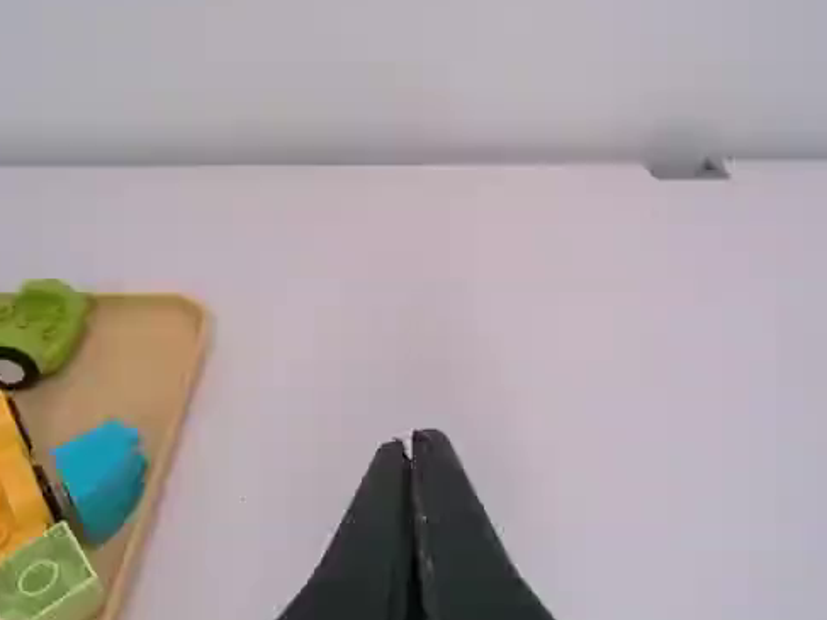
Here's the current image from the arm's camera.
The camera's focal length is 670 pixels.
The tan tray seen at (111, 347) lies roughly 32.7 cm from the fingertips.
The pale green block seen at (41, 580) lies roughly 22.3 cm from the fingertips.
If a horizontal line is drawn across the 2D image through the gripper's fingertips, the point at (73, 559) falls below it.
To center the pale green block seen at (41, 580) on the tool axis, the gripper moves 13.7 cm left and 15.0 cm down.
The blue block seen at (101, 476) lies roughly 22.5 cm from the fingertips.
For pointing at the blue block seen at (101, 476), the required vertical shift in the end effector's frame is down.
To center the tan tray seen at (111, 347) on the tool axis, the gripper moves 17.0 cm left and 15.1 cm down.
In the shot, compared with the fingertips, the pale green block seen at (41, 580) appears lower.
